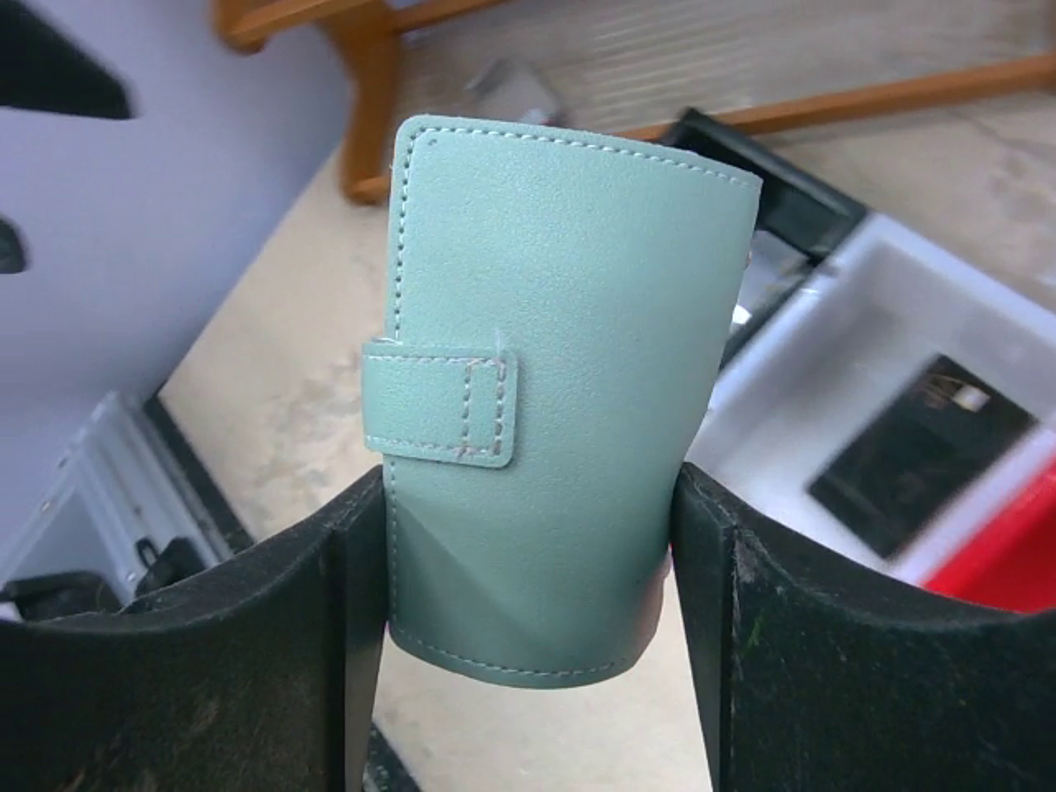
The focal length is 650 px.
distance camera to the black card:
32.9 centimetres
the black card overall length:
9.9 centimetres
